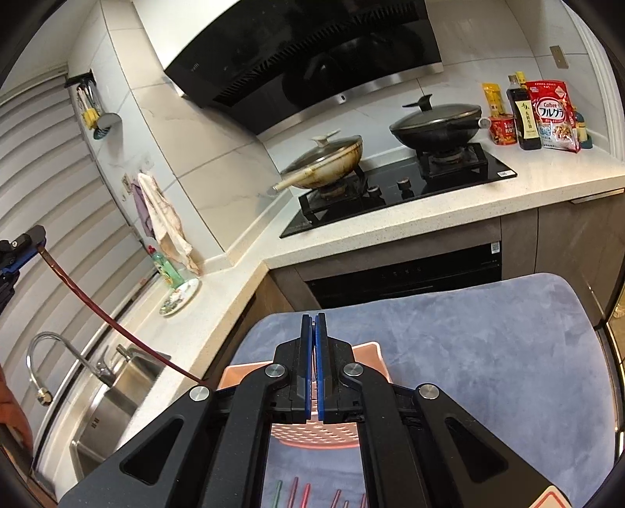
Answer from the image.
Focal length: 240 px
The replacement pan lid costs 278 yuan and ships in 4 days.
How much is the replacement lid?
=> The replacement lid costs 278 yuan.
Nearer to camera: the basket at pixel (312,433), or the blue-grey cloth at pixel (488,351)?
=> The basket
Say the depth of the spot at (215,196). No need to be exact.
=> 0.79 m
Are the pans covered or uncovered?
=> Both pans are covered with lids.
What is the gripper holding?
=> Nothing; its jaws look closed and empty.
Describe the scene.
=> This is a kitchen with a pale countertop, a black gas stove holding two lidded pans, and a sink on the left. In front of the counter is a surface with a blue-grey covering, where a pink basket sits partly hidden behind a black gripper. A dark range hood hangs above the stove, and a few food packages and bottles stand to its right.
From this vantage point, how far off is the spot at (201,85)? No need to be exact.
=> 0.64 m
